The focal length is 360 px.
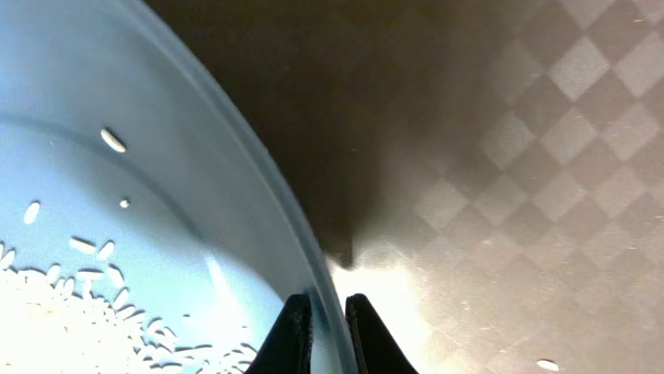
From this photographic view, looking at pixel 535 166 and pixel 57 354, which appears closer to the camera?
pixel 535 166

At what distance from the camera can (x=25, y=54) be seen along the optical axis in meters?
0.088

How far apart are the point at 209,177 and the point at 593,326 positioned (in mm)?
133

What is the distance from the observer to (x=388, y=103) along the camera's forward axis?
9.2cm

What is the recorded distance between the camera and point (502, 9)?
0.282 feet

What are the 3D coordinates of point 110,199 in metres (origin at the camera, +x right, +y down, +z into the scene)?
(-0.065, 0.003, 0.103)

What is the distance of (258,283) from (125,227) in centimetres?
4.3

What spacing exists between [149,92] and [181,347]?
0.271ft

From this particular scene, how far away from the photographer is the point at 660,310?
11.8cm

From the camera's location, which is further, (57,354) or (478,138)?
(57,354)

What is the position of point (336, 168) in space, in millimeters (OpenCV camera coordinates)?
(1, -5, 97)

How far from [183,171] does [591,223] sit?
4.74 inches

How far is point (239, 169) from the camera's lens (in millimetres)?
95

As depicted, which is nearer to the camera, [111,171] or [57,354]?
[111,171]

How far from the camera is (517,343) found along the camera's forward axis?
0.394 feet

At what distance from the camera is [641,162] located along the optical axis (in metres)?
0.101

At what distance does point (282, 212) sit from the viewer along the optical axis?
9.9cm

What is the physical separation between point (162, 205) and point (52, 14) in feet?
0.174

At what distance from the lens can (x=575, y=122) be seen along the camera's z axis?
96mm

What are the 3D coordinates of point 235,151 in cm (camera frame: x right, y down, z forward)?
(-2.6, -0.9, 9.4)

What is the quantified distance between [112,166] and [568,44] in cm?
12.6
